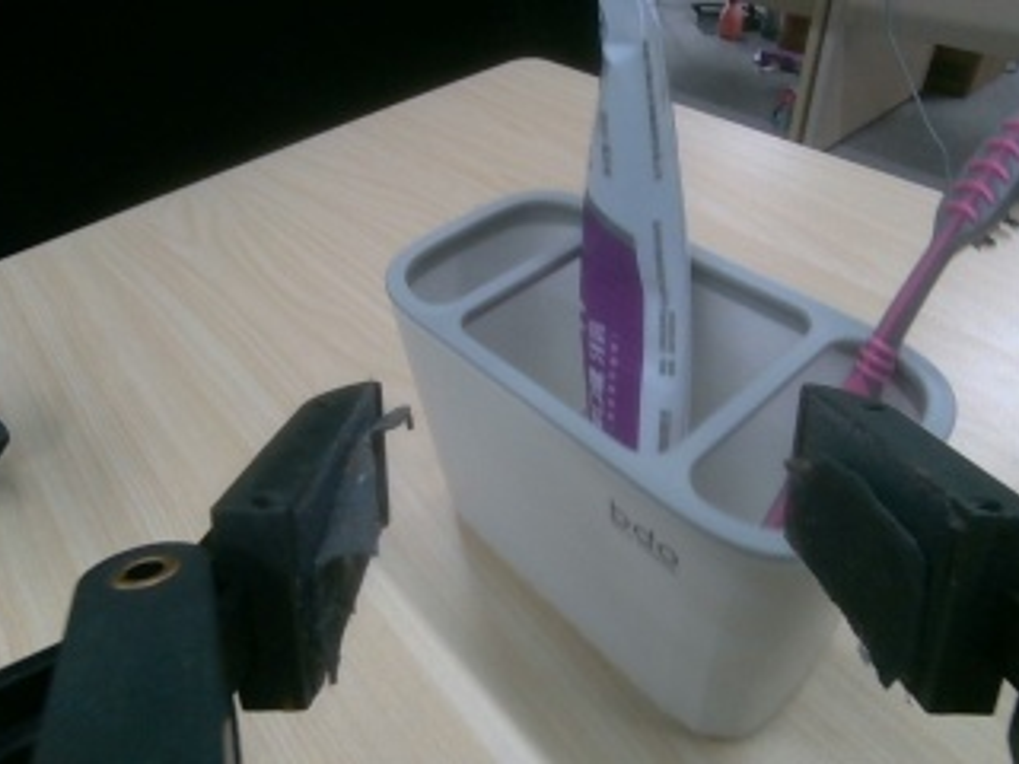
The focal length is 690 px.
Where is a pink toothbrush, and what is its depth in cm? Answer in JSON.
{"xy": [991, 198], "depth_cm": 14.1}
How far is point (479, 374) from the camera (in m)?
0.172
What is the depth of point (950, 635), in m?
0.068
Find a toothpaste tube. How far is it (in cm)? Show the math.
Position in the image: (635, 256)
Endpoints: (584, 226), (683, 226)
Size in the image = 683 - 584 = 99 px
Real size ≈ 2.7 cm
Distance from the camera = focal length · real size / size in the image = 690 · 2.7 / 99 = 18.8 cm
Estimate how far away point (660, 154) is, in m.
0.173
